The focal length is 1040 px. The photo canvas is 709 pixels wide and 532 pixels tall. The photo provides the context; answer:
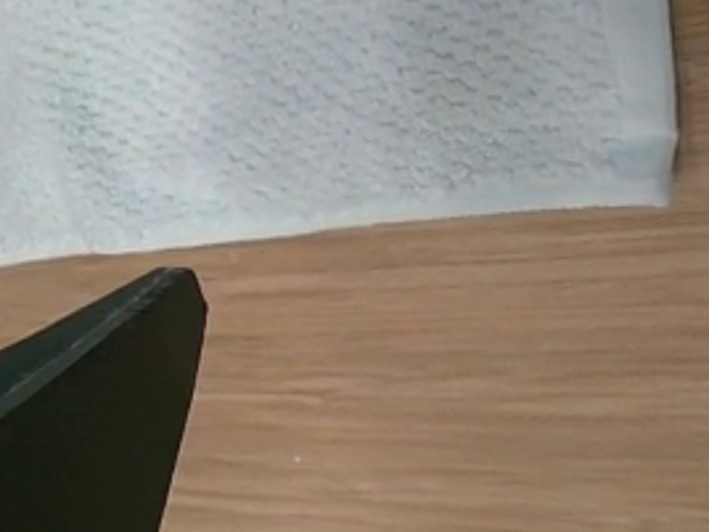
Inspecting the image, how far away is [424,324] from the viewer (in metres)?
0.244

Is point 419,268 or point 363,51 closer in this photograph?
point 363,51

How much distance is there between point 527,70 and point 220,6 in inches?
2.85

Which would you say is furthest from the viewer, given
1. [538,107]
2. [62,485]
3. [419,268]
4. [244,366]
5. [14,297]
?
[14,297]

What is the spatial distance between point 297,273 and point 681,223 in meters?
0.096

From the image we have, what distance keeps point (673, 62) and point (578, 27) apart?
1.9cm

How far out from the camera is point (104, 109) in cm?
26.1

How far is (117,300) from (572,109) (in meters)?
0.105

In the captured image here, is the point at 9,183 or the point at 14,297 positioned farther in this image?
the point at 14,297

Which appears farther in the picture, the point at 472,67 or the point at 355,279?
the point at 355,279

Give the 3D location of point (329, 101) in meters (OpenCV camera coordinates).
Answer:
(-0.005, -0.036, 0.225)

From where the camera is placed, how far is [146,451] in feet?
0.433

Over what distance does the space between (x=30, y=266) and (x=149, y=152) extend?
64 millimetres

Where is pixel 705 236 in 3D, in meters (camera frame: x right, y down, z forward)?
(0.070, -0.006, 0.201)

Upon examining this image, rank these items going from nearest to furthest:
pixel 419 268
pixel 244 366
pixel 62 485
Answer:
pixel 62 485
pixel 419 268
pixel 244 366

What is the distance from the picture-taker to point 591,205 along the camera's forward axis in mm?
202

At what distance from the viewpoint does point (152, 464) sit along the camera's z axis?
13.4 centimetres

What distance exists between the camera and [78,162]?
0.273 m

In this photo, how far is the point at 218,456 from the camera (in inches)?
11.86

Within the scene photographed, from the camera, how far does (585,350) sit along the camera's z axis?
0.744 ft

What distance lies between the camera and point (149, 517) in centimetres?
13.4

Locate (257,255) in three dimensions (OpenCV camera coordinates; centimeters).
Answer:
(-2.3, -0.3, 26.0)

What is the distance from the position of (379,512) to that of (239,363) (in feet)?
0.176
